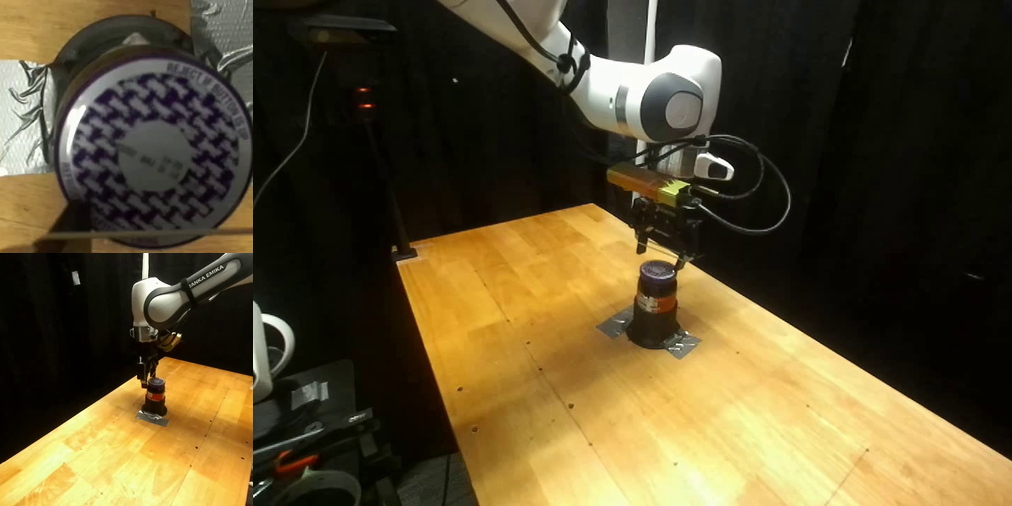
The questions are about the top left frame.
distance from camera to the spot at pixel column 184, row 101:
14cm.
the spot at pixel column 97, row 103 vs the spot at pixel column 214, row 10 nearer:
The spot at pixel column 97, row 103.
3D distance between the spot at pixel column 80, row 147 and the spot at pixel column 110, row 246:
17cm.
